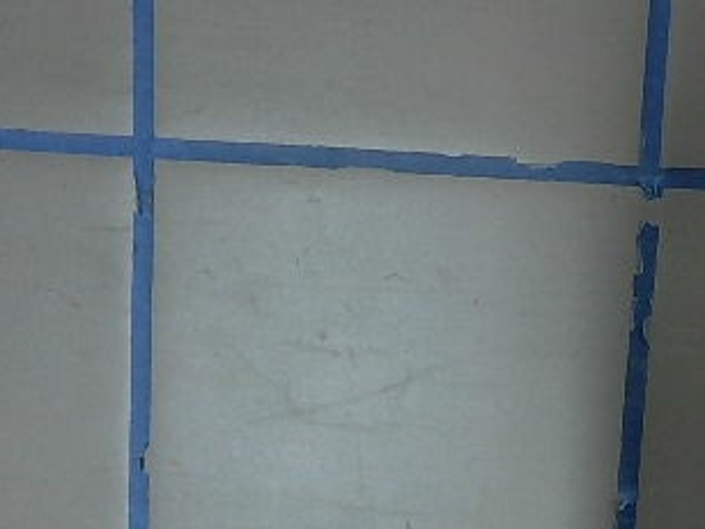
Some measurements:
As the crow flies, the surface at (x=474, y=24) to the surface at (x=86, y=100) is 7.4 inches.
The surface at (x=63, y=182) has a depth from the camera of 21.0 inches.
The surface at (x=614, y=307) lies at roughly 19.6 inches from the camera.
In camera coordinates, the surface at (x=86, y=100) has a depth of 20.7 inches.
The estimated depth of the surface at (x=389, y=364) from the camera is 20.4 inches.
The surface at (x=692, y=47) appears at a camera distance of 18.7 inches.
